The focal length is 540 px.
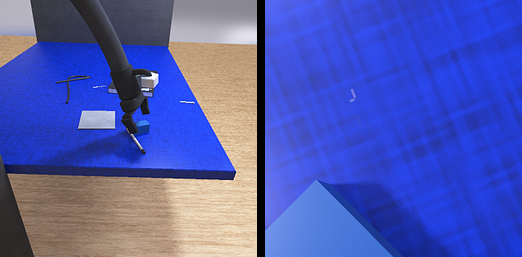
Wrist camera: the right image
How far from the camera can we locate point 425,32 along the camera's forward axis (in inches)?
5.79

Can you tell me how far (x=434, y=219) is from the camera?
0.140 m

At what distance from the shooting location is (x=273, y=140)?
0.143 metres

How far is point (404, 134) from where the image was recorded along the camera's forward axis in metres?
0.143

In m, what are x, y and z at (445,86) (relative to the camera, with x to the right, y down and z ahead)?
(0.014, -0.011, 0.145)

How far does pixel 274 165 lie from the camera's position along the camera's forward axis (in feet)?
0.466

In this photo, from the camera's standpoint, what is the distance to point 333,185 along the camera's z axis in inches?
5.56

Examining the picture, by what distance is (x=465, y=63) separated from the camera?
5.74 inches

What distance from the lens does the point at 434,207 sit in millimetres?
140

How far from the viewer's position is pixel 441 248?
139 mm
